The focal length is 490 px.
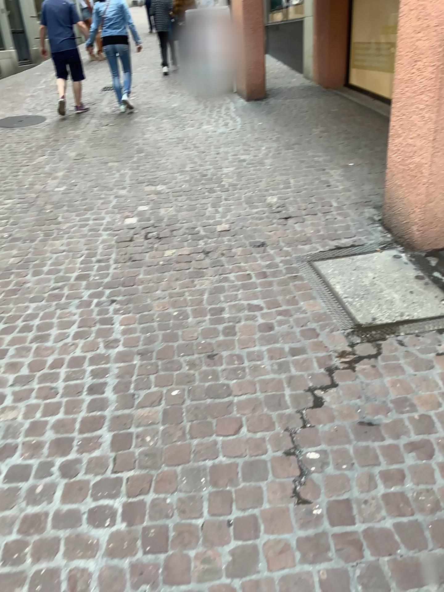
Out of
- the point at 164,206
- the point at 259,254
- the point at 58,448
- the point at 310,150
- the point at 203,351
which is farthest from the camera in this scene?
the point at 310,150

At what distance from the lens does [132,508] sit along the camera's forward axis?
167 cm

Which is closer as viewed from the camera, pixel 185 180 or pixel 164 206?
pixel 164 206

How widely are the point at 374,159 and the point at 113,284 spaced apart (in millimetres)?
2876

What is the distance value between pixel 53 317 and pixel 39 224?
1.46 meters

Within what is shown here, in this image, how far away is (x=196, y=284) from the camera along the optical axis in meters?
2.92

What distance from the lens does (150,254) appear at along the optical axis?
331cm

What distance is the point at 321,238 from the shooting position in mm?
3334

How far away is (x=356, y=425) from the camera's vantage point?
1.90m

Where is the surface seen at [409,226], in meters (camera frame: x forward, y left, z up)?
(3.10, -1.19, 0.40)

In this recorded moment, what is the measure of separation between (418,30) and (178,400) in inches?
94.1

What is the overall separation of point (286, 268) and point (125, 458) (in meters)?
1.59

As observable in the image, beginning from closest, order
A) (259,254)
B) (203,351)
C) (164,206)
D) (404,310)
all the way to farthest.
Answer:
(203,351) → (404,310) → (259,254) → (164,206)

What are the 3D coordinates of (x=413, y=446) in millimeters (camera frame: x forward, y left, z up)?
(1776, -697, -567)

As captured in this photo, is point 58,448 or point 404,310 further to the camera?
point 404,310

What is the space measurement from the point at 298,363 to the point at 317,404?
281 millimetres

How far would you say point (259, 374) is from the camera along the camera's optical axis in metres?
2.21

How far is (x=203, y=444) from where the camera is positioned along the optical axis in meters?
1.88

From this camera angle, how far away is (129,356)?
2395 mm

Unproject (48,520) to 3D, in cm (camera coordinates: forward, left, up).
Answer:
(165, 58, -78)

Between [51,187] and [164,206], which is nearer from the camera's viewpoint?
[164,206]

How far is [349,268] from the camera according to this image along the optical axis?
297 centimetres

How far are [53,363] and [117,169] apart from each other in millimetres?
2998
